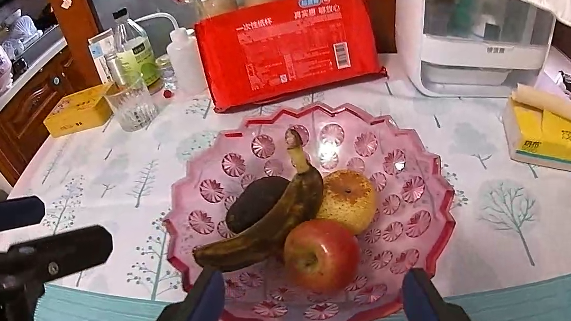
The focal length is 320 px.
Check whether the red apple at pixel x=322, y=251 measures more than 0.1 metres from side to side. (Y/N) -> N.
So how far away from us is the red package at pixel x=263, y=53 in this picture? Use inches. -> Roughly 18.2 inches.
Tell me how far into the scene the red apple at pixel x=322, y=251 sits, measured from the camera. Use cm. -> Roughly 25.4 centimetres.
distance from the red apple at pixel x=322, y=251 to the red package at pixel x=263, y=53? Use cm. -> Roughly 34.1 centimetres.
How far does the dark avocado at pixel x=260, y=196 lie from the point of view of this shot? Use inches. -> Roughly 12.5 inches.
